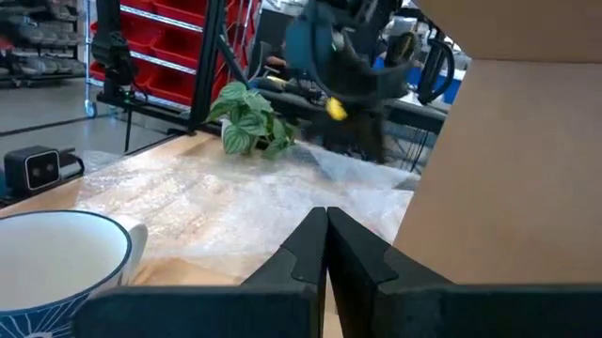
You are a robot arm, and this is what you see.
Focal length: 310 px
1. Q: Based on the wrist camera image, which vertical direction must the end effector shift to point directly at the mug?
down
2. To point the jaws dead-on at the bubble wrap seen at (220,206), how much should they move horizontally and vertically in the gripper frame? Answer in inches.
left: 5.4, then down: 6.5
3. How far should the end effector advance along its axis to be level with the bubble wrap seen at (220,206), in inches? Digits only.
13.1
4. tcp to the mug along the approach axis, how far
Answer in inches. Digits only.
2.5
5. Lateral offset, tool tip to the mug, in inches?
left: 6.1
